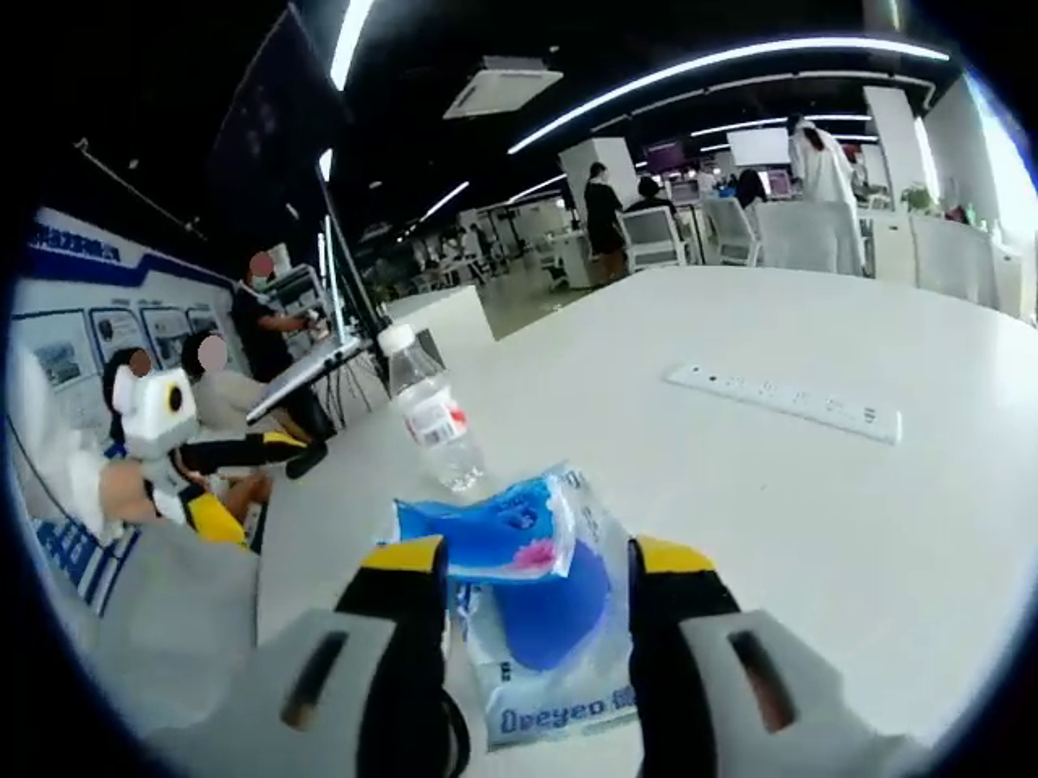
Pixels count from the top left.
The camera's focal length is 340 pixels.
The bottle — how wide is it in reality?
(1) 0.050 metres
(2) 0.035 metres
1
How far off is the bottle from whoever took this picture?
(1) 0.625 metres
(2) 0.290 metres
2
